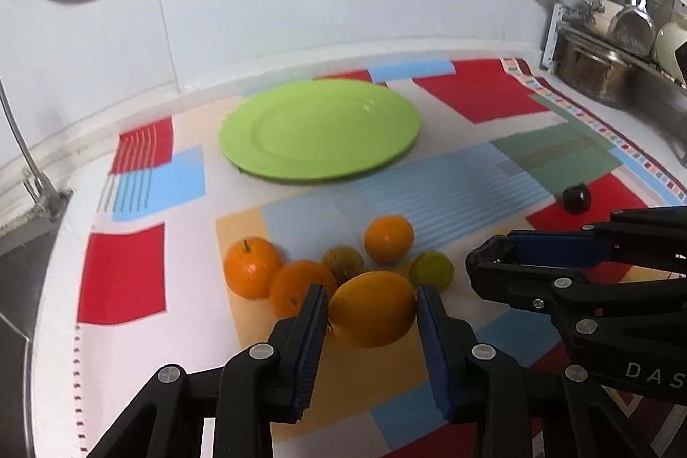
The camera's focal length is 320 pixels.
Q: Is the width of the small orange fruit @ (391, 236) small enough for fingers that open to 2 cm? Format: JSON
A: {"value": false}
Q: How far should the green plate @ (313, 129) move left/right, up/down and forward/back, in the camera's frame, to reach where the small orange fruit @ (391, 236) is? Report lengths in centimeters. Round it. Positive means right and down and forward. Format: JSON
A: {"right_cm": 8, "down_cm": 11, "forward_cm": -14}
